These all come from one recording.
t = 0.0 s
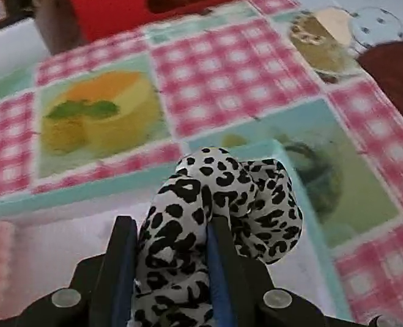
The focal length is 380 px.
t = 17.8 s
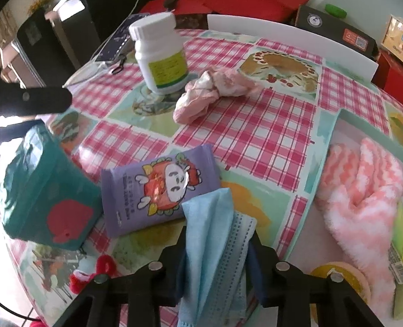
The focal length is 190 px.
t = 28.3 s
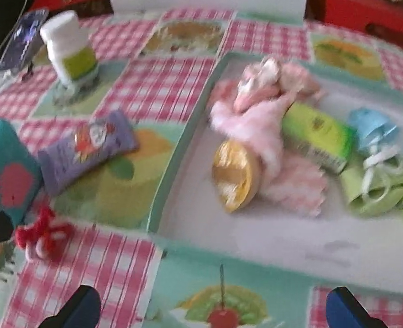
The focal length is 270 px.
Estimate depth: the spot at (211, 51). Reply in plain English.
The spot at (211, 51) sits about 35.3 cm away.
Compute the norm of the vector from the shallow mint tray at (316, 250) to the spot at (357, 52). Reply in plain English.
Just about 33.1 cm.
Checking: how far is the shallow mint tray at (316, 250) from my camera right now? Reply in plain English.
Close to 18.3 cm.
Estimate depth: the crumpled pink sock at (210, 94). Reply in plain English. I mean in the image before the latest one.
I'd say 16.8 cm.
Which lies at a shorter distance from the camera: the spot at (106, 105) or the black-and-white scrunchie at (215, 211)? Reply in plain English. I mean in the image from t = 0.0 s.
The nearer one is the black-and-white scrunchie at (215, 211).
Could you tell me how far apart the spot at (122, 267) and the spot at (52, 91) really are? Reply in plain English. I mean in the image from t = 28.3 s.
About 29.4 cm.
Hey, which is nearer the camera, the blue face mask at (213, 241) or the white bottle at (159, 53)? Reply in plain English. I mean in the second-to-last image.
That's the blue face mask.
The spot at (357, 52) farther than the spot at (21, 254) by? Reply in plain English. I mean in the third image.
Close to 14.1 cm.
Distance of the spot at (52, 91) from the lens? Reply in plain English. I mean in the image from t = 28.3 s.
Depth: 35.0 cm.
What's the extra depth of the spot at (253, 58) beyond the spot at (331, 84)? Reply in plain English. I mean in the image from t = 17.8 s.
Estimated 4.3 cm.
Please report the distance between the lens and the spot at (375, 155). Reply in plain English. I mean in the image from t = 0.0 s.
Looks like 24.5 cm.
